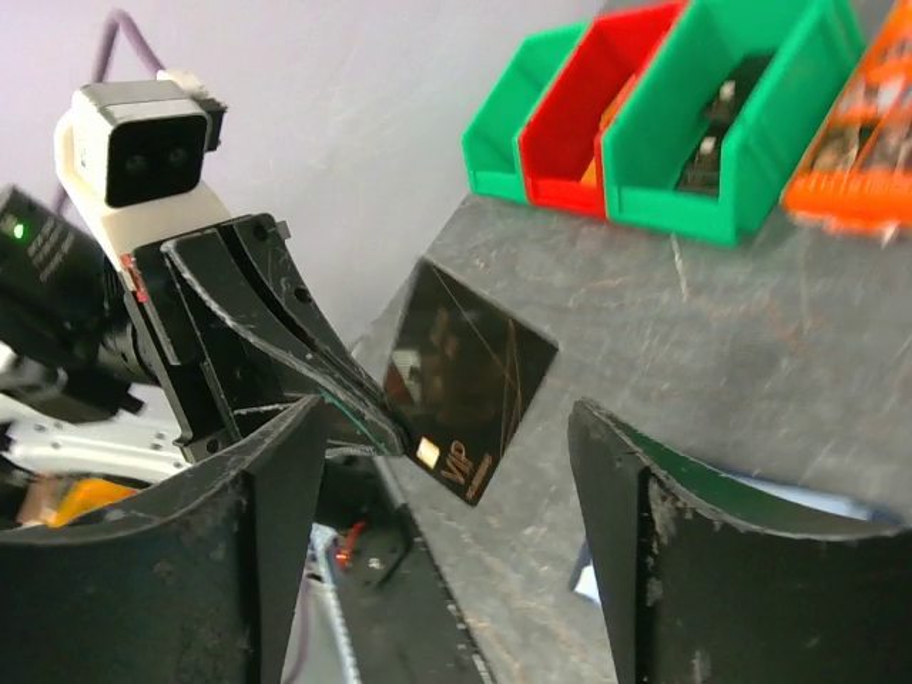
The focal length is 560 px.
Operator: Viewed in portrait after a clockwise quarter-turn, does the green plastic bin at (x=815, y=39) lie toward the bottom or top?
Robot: bottom
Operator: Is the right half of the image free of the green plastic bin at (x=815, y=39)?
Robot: no
